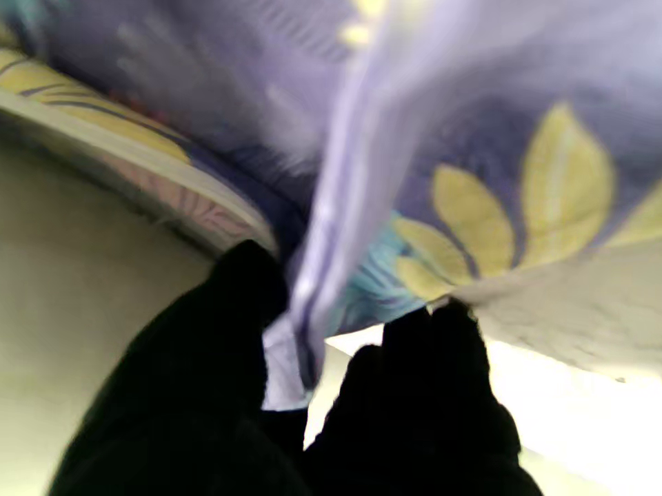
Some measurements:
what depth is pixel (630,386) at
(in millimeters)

121 millimeters.

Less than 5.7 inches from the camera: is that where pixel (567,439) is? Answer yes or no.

No.

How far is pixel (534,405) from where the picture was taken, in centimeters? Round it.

20 centimeters.

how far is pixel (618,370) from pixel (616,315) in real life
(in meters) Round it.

0.04 meters.

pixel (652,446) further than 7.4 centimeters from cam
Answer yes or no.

Yes.

